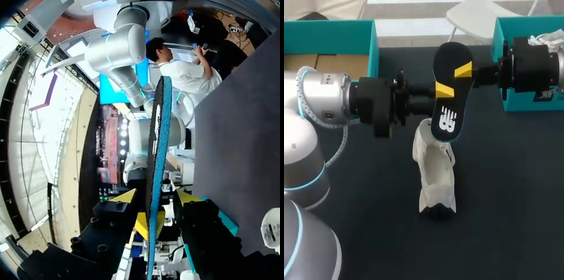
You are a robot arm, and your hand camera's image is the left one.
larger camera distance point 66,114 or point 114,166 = point 114,166
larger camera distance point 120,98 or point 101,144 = point 101,144
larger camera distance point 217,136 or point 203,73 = point 203,73
